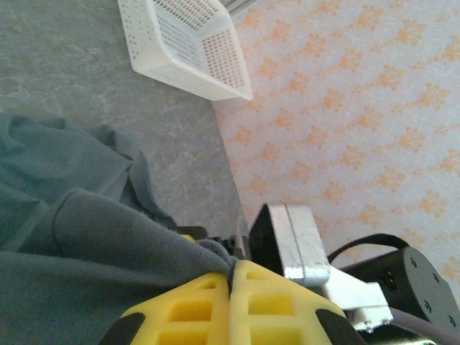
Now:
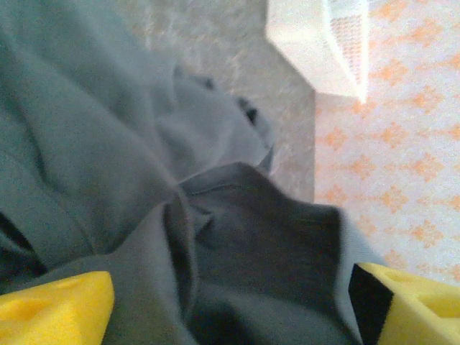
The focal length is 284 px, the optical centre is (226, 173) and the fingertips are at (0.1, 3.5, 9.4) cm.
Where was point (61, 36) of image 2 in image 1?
out of view
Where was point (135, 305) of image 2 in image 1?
out of view
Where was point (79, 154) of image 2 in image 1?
out of view
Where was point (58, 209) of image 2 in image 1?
out of view
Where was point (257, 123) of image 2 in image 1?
[117, 142]
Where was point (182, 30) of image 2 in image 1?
[35, 86]
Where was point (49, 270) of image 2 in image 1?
out of view
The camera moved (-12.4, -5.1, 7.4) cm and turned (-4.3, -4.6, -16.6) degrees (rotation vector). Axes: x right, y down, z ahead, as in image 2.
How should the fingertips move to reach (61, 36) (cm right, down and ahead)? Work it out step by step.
Match in image 1: out of view, so can't triangulate
Estimated depth ≈ 14.1 cm
Right of the camera = (x − centre x) × depth ÷ focal length = (61 − 226) × 14.1 ÷ 284 = -8.2 cm
Down from the camera = (y − centre y) × depth ÷ focal length = (36 − 173) × 14.1 ÷ 284 = -6.8 cm
Offset = (right, down, depth) − fingertips = (-8.2, -6.8, 14.1) − (0.1, 3.5, 9.4) = (-8.3, -10.3, 4.7) cm
Would the fingertips close on that exact spot? no
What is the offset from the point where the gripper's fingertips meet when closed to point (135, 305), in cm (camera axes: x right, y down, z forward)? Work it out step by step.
Match in image 1: out of view, so can't triangulate
Estimated depth ≈ 10.3 cm
Right of the camera = (x − centre x) × depth ÷ focal length = (135 − 226) × 10.3 ÷ 284 = -3.3 cm
Down from the camera = (y − centre y) × depth ÷ focal length = (305 − 173) × 10.3 ÷ 284 = 4.8 cm
Offset = (right, down, depth) − fingertips = (-3.3, 4.8, 10.3) − (0.1, 3.5, 9.4) = (-3.4, 1.3, 0.9) cm
Would the fingertips close on that exact spot? maybe
